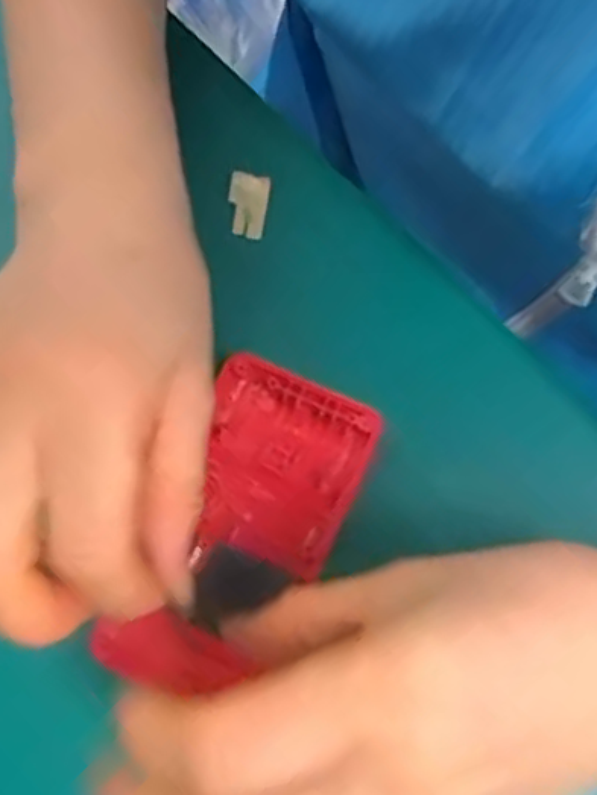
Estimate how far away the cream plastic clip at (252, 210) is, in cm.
35.8
